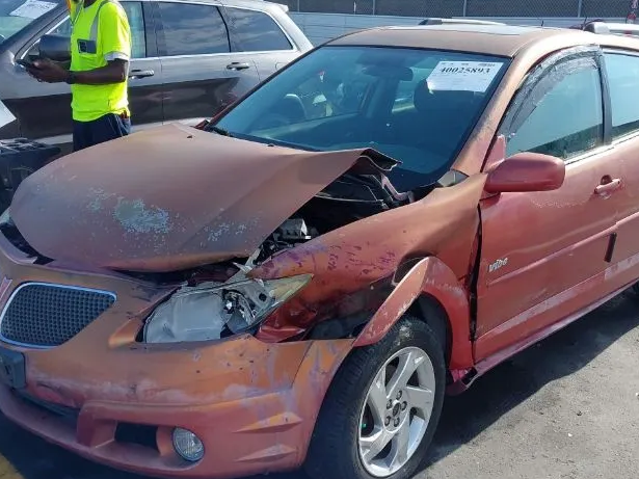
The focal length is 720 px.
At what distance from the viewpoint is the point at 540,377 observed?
3.88 metres

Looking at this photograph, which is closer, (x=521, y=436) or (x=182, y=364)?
(x=182, y=364)

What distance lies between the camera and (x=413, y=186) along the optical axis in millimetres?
3054

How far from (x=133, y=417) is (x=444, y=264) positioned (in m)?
1.30

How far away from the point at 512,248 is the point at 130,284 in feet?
5.44

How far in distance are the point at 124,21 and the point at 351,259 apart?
9.49 feet

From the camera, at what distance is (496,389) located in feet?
12.3

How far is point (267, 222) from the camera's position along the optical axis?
2561mm

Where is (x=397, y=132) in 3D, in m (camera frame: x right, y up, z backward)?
(0.37, 0.51, -3.44)

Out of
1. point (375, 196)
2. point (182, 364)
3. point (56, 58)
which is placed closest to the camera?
point (182, 364)

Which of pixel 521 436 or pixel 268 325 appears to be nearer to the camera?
pixel 268 325

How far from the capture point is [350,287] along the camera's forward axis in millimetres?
2552

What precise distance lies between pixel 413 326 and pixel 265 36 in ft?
17.0

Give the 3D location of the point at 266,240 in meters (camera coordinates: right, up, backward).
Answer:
(-0.19, 0.00, -2.67)

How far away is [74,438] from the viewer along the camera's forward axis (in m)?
2.52

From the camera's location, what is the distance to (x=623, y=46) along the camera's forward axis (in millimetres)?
4210

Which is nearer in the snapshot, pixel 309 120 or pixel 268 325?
pixel 268 325

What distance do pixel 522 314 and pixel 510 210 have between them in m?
0.55

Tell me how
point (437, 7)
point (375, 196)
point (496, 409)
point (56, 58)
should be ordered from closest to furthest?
point (375, 196) < point (496, 409) < point (56, 58) < point (437, 7)

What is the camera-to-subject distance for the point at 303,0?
2919 cm

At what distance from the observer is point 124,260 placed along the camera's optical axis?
2.52 meters

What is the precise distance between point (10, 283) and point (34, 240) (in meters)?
0.18

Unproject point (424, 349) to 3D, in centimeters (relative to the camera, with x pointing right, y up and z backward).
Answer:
(42, -44, -286)
